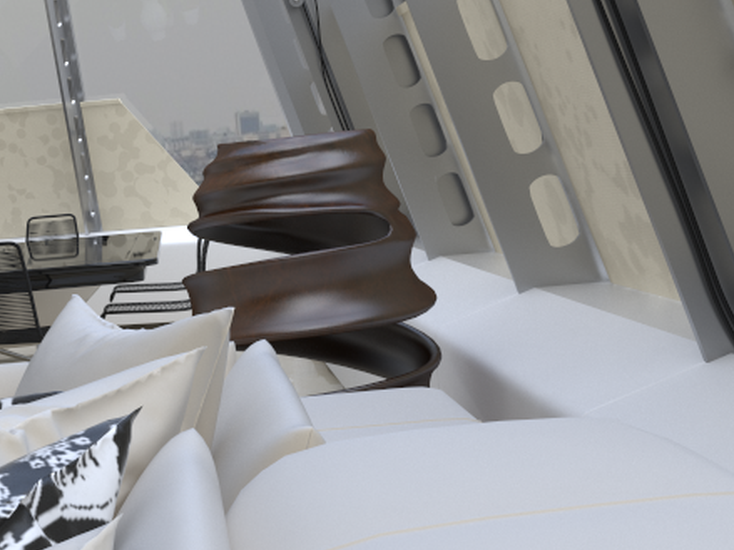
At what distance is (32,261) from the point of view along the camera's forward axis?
737 cm

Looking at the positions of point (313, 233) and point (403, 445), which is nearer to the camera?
point (403, 445)

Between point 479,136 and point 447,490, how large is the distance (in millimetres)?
3046

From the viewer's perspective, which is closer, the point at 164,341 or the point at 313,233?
the point at 164,341

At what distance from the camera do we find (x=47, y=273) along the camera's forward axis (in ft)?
22.2

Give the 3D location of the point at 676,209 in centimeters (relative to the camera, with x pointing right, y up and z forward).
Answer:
(59, 13, 293)

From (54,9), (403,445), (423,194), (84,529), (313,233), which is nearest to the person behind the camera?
(84,529)

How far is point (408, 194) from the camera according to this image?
19.6 feet

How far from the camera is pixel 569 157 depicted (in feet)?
14.2

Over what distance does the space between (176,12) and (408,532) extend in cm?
961

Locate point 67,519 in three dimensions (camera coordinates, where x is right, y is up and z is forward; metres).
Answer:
(-0.28, -0.23, 1.36)

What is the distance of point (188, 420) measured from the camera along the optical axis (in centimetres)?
207

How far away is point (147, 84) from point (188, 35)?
49cm

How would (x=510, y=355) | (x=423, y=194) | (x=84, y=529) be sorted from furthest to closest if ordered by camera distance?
(x=423, y=194) → (x=510, y=355) → (x=84, y=529)

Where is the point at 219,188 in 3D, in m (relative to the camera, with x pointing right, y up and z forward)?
(-0.36, 0.21, 3.57)

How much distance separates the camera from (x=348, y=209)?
3527 millimetres

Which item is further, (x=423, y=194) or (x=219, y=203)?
(x=423, y=194)

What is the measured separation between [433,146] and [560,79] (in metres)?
1.99

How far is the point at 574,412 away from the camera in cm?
300

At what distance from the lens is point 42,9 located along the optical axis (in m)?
10.7

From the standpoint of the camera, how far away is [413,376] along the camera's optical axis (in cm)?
359

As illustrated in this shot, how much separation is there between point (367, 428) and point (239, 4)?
8.20 metres

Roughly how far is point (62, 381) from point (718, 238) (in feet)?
4.51
